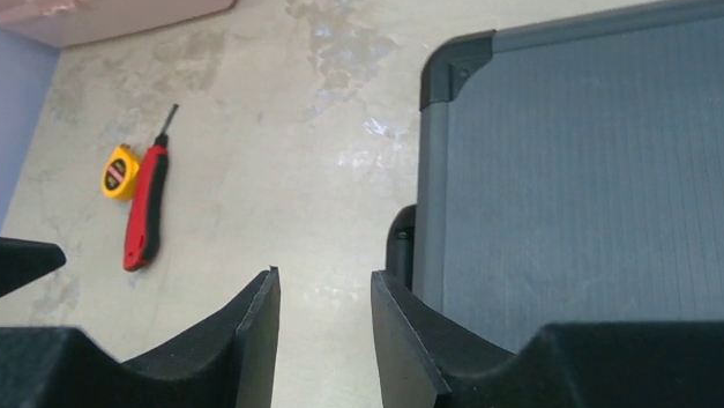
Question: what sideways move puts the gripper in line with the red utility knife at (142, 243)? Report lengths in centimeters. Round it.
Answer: left by 20 cm

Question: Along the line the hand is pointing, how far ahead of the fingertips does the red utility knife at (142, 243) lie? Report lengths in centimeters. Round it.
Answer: 25 cm

